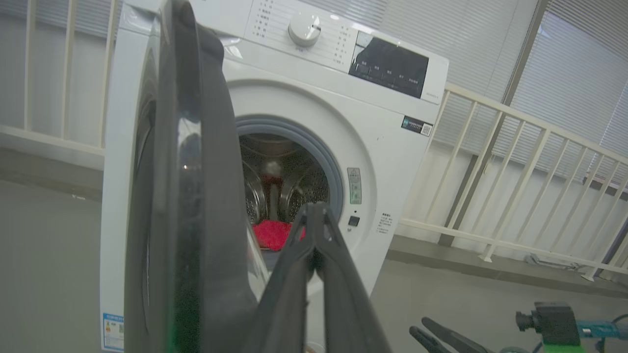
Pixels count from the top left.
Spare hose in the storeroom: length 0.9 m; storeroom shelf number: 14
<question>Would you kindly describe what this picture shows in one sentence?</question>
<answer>A white front-loading washing machine stands with its door open and a bright red cloth in its drum, with a white railing and window blinds behind it.</answer>
<question>Straight-line distance, the washing machine seen at [382, 147] to point [440, 237] (feet)?</question>
<answer>4.7 feet.</answer>
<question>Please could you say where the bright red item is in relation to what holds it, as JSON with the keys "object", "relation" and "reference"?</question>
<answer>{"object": "red cloth", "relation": "in", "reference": "washing machine drum"}</answer>
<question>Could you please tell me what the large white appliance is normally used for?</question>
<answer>Washing laundry</answer>
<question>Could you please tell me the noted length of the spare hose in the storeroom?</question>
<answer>0.9 m</answer>
<question>Compute the depth of point [534, 23] in camera coordinates. Measure in feet.</question>
<answer>4.5 feet.</answer>
